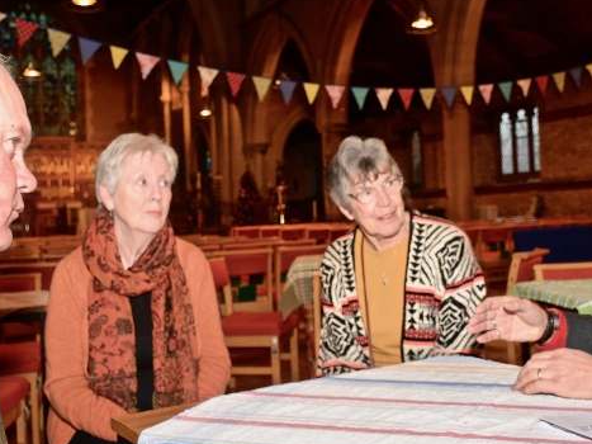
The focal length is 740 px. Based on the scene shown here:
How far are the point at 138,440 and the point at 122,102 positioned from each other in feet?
84.0

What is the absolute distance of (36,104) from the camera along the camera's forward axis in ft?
79.7

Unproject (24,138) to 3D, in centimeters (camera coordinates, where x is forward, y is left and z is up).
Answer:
(100, 36, 11)

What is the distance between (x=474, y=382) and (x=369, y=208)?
96cm

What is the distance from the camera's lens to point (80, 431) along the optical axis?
2176 mm

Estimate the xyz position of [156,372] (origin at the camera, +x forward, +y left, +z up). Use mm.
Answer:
(2313, 428, -460)

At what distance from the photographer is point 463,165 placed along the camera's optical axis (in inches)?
502

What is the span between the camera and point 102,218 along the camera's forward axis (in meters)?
2.46

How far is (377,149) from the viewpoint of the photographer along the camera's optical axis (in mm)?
2558

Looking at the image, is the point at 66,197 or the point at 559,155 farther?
the point at 66,197

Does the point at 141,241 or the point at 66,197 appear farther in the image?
the point at 66,197

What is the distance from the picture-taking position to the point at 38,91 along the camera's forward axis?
80.6ft

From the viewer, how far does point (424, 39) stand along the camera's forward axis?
1690 cm

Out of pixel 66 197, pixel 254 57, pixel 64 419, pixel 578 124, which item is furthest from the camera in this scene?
pixel 66 197

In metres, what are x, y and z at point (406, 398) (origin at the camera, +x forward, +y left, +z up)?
(1.52, -0.22, -0.36)

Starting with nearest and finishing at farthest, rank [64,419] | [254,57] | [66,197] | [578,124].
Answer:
[64,419] → [578,124] → [254,57] → [66,197]

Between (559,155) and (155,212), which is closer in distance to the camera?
(155,212)

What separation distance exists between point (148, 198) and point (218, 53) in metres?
17.6

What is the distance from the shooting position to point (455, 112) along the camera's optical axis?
1271 cm

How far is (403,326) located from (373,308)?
0.12 metres

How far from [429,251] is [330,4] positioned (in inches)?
551

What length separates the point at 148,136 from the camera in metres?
2.58

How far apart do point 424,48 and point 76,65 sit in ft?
43.7
